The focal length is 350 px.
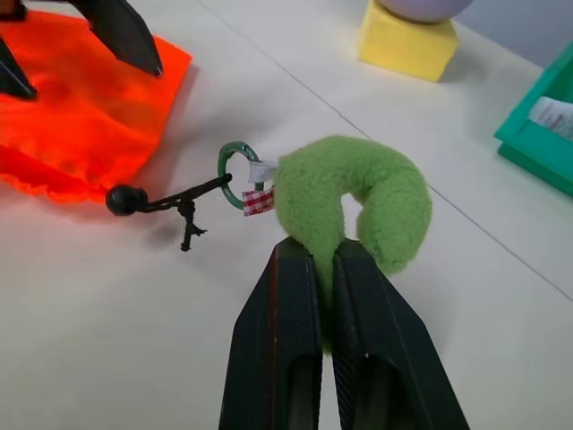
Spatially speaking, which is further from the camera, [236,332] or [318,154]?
[318,154]

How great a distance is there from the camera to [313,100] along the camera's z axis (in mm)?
340

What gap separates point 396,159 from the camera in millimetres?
103

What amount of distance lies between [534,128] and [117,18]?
34.3 cm

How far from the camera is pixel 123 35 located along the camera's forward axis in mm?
184

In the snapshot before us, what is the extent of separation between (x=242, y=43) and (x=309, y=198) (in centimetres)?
35.2

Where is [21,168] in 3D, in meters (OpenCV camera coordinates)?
(-0.147, -0.026, 0.197)

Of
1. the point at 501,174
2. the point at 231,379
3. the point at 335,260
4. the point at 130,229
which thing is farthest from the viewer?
the point at 501,174

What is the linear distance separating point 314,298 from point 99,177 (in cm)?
17.9

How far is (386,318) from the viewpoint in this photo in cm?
6.5

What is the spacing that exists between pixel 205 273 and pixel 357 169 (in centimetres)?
12.6

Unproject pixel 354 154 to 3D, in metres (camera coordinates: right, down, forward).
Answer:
(0.020, -0.017, 0.098)

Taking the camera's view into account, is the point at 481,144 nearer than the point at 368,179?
No

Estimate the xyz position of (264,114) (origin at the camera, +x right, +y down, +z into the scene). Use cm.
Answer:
(-1.6, -8.8, 30.9)

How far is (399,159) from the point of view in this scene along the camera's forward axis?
0.339ft

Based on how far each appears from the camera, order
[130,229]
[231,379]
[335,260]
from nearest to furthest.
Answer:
[231,379] → [335,260] → [130,229]

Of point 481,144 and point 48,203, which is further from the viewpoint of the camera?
point 481,144

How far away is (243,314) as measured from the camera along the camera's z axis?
0.068 m

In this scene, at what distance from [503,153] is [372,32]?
0.191 m

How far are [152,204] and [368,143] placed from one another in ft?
0.433

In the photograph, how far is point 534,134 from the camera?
0.319 m

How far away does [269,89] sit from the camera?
33.7cm

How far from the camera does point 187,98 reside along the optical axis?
302mm
